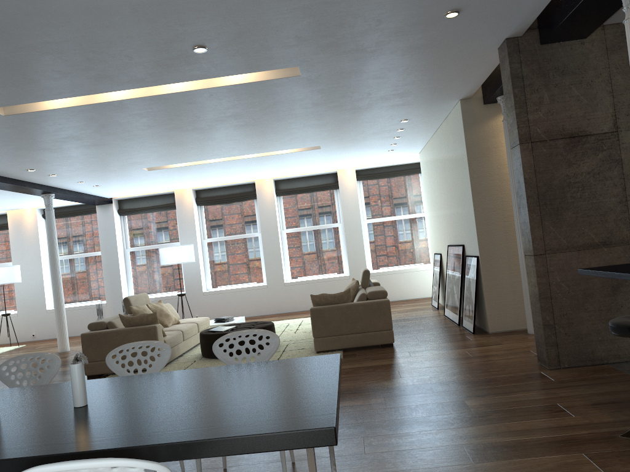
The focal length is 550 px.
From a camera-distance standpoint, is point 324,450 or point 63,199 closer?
point 324,450

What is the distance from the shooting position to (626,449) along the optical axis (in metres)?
3.01

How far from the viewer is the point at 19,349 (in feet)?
36.5

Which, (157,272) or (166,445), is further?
(157,272)

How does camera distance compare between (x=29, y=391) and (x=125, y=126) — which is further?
(x=125, y=126)

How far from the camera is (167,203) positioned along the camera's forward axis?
1255cm

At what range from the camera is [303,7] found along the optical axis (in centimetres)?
382

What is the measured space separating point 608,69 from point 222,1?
3462mm

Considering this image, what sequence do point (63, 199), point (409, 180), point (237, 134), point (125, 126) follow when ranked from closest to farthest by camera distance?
point (125, 126)
point (237, 134)
point (63, 199)
point (409, 180)

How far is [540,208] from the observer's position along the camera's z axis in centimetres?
487

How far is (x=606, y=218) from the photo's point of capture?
4.83 meters

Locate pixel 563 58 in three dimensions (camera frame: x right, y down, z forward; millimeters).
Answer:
(2228, -1589, 4884)

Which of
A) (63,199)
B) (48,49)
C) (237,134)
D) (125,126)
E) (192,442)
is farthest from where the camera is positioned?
(63,199)

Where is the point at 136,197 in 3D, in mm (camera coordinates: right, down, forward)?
(-4108, -887, 12583)

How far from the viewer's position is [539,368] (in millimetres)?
4935

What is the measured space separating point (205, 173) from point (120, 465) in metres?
9.24

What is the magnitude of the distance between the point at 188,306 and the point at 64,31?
8067 mm

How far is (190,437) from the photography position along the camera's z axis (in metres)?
1.77

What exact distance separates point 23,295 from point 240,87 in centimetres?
957

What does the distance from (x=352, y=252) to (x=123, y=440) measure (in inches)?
404

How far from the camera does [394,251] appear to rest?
1227cm

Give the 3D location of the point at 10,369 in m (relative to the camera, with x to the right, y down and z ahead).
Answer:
(-1.97, 0.86, 3.54)

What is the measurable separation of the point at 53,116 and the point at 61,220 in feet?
25.8
